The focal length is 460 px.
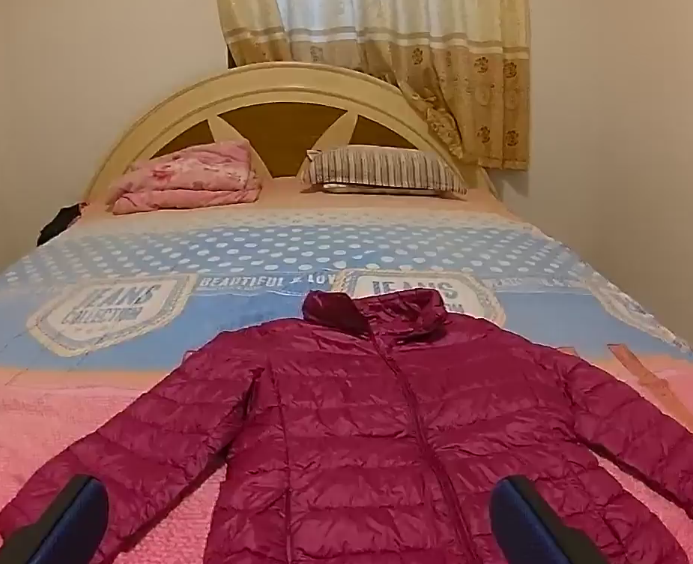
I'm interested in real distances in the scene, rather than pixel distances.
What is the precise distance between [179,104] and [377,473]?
1941 mm

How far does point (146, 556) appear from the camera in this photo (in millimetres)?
321

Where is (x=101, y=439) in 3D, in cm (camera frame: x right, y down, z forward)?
(-26.8, 16.8, 43.2)

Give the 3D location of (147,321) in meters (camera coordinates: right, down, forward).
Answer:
(-0.337, 0.062, 0.734)

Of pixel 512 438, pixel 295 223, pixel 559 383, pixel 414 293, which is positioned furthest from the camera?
pixel 295 223

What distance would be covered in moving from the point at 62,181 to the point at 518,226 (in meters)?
2.073

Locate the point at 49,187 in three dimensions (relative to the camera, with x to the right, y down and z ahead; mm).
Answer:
(-1492, -538, 1976)

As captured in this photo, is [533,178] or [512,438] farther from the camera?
[533,178]

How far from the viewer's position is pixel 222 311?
30.43 inches

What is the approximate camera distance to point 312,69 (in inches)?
73.85

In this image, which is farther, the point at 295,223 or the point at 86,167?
the point at 86,167

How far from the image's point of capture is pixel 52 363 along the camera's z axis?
595mm

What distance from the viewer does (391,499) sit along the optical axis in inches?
15.03

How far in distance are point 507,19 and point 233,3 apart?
1.233m

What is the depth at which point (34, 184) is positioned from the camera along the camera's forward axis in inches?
77.29

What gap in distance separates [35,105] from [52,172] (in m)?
0.383

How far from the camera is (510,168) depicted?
6.789ft

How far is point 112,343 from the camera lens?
66.4 centimetres

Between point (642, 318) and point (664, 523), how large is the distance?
2.042 ft

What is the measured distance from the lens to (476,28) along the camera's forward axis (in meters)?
1.822

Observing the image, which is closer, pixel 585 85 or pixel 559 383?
pixel 559 383

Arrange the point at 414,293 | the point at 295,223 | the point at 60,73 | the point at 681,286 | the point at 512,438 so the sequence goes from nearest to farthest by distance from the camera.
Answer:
the point at 512,438 < the point at 414,293 < the point at 295,223 < the point at 681,286 < the point at 60,73

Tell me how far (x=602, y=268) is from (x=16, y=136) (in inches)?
122.23
